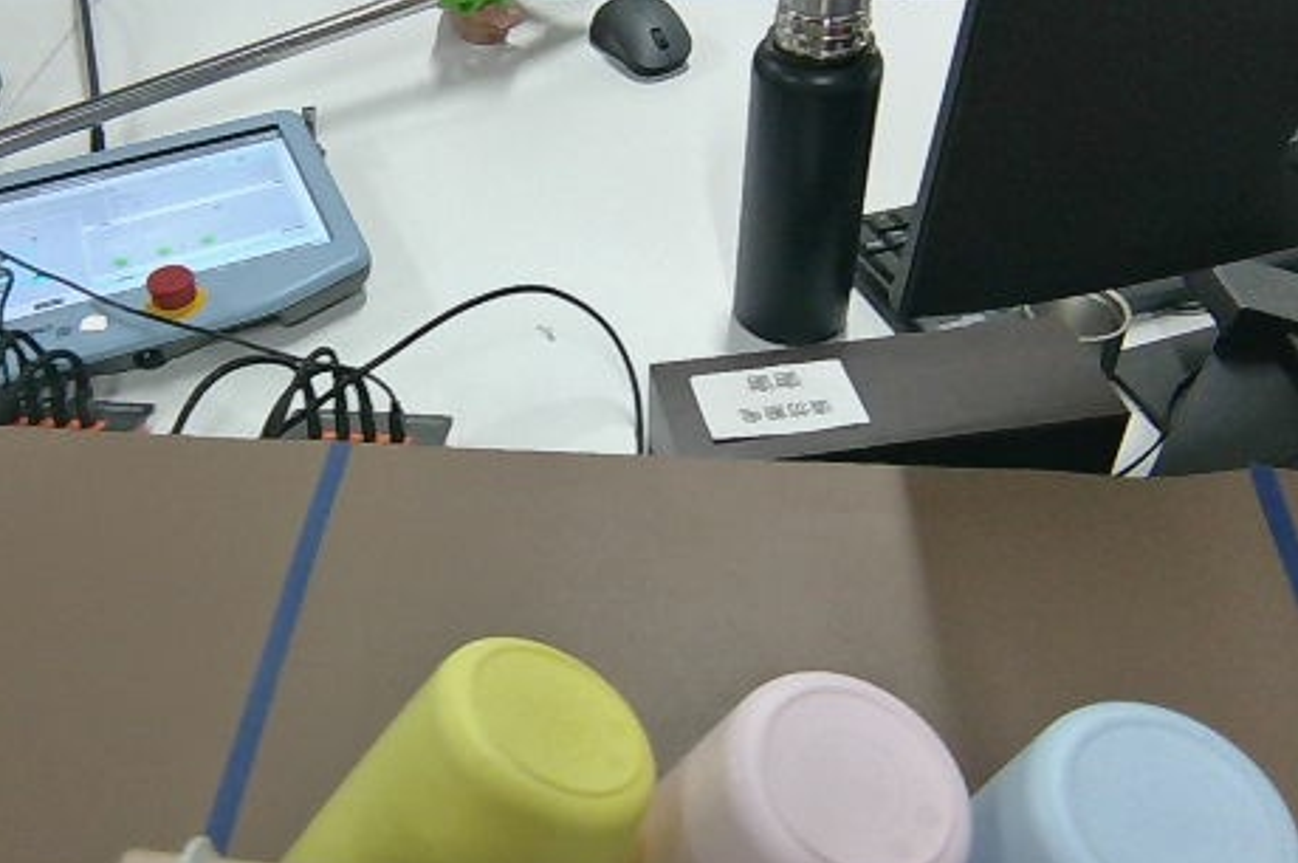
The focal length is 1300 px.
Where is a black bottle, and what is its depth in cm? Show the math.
Position in the image: (819, 66)
Edges: (748, 139), (868, 156)
Apparent size = sqrt((868 - 748)^2 + (156 - 139)^2) = 121 px
Real size ≈ 6.7 cm
Depth = focal length * real size / apparent size = 1300 * 6.7 / 121 = 72.0 cm
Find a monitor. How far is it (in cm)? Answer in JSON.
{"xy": [1195, 71], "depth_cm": 53.3}
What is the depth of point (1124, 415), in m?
0.65
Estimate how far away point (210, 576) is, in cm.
53.4
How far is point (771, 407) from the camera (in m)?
0.66
